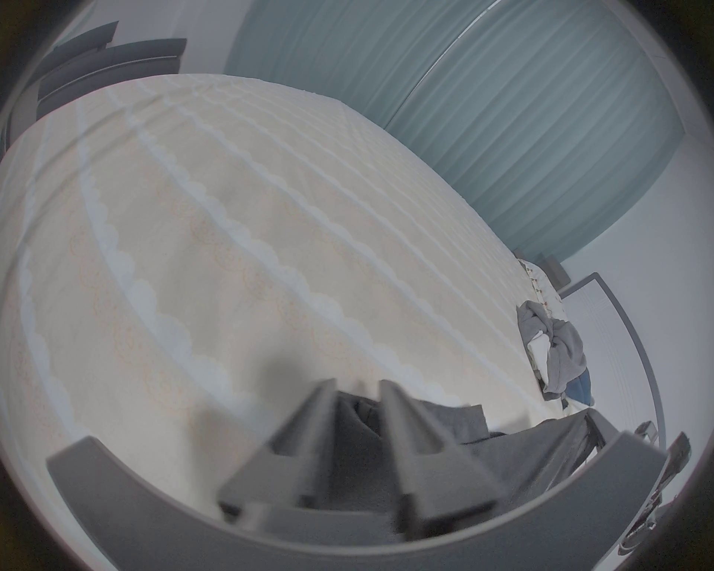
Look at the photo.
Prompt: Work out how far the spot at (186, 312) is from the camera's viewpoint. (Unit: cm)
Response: 8.2 cm

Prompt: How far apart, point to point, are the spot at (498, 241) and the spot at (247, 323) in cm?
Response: 112.7 cm

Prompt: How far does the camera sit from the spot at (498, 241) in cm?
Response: 84.7 cm

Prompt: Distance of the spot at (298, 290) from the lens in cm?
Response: 12.7 cm

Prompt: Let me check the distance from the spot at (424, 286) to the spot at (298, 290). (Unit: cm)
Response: 14.3 cm

